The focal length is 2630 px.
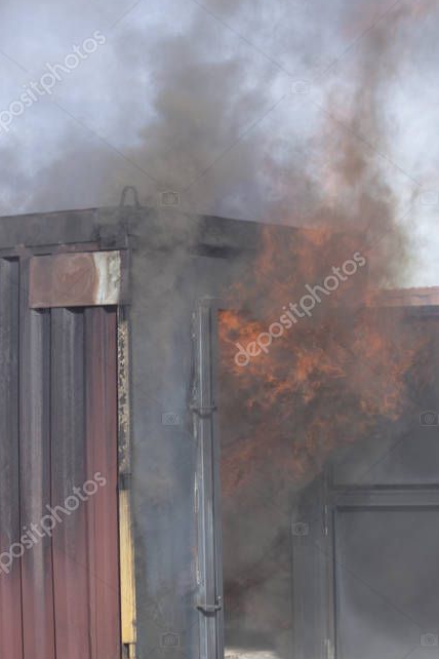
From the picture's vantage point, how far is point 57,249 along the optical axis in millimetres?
16878

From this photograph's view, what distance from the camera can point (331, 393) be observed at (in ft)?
59.5

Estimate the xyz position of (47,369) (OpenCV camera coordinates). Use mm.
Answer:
(-1108, 255, 16994)

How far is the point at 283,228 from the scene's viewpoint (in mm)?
18226

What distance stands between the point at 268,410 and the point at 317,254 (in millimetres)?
1144

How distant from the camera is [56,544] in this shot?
1681 centimetres

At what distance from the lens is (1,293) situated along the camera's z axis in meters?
17.2

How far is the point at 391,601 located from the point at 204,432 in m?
2.04

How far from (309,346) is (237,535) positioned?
88.5 inches

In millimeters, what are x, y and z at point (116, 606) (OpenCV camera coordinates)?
(-641, 1720, 16376)

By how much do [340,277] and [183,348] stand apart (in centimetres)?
186

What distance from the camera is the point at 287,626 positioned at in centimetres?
1941

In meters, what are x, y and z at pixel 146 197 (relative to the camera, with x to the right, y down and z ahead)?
(-0.49, -0.88, 17.68)

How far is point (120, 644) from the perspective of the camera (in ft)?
53.6

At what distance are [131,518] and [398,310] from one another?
2700mm

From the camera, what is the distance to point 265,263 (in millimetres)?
17865

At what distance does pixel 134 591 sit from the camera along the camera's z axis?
641 inches

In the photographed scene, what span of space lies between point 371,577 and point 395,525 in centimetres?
42
